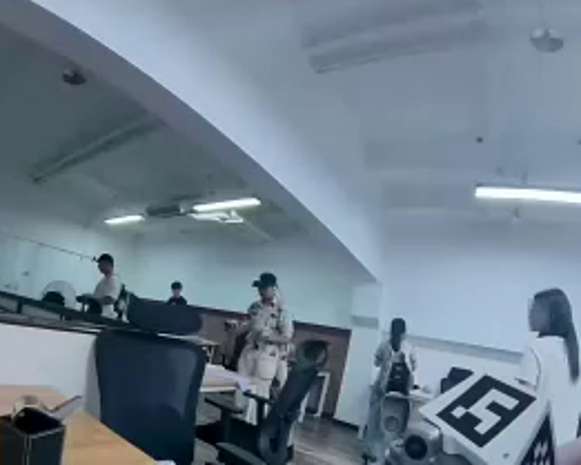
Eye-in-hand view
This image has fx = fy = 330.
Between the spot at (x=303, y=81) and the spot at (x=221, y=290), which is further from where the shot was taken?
spot at (x=221, y=290)
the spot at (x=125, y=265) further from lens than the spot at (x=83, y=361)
yep
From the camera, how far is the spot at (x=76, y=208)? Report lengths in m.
5.08
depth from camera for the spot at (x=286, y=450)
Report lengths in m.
1.72
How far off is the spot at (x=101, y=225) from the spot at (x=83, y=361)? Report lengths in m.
4.90
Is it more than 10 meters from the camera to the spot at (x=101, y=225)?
nope
